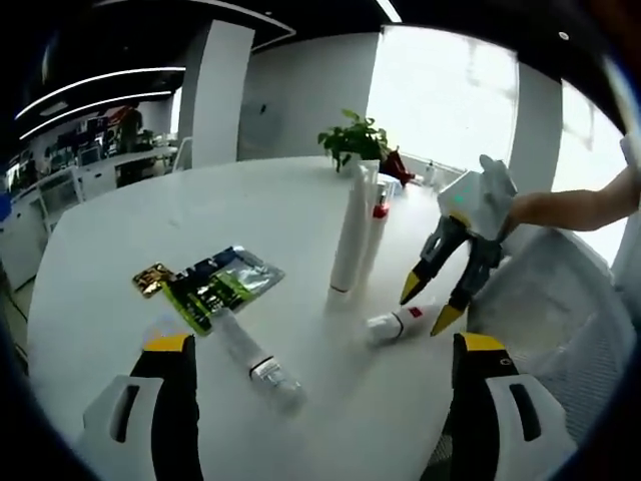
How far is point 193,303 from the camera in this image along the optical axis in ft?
0.751

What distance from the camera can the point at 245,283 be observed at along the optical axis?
0.925 ft

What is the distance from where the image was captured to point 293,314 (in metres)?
0.253

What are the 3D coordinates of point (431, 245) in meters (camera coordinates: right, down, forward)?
(0.134, 0.006, 0.244)

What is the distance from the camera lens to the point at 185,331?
192 mm

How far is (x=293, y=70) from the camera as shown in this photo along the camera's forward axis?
7.731 feet

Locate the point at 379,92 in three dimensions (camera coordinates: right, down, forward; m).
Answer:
(0.651, -1.775, 2.045)

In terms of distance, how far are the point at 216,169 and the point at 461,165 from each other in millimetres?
2324

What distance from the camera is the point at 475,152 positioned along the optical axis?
1.757 meters

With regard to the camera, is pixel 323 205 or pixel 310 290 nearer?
pixel 310 290

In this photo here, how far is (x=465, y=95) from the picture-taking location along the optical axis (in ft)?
5.079

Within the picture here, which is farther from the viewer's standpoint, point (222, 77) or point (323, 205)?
point (222, 77)

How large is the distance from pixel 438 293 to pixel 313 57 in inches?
127.67

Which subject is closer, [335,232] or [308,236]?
[308,236]

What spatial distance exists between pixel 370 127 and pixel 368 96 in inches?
66.29

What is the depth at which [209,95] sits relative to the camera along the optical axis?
6.354 feet

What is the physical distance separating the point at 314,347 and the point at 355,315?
0.075 metres

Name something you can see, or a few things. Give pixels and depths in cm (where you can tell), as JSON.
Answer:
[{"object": "flat foil packet", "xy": [222, 285], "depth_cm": 26.8}, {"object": "round white table", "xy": [120, 251]}, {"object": "small gold-and-black sachet", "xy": [151, 280], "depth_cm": 24.0}, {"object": "leafy potted plant", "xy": [353, 141], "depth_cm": 93.2}]
